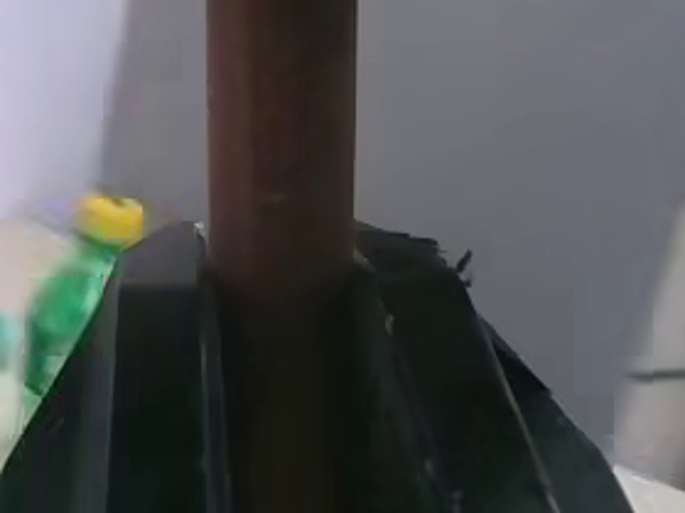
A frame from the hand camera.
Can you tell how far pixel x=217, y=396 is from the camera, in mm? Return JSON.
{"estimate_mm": 68}
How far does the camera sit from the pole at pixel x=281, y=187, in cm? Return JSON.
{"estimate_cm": 7.8}
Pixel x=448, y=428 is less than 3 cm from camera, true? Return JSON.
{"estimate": false}
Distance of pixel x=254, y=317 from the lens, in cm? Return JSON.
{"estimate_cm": 8.0}
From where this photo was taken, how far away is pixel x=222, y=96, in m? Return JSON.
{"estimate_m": 0.079}
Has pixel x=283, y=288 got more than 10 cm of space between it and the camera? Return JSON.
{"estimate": false}
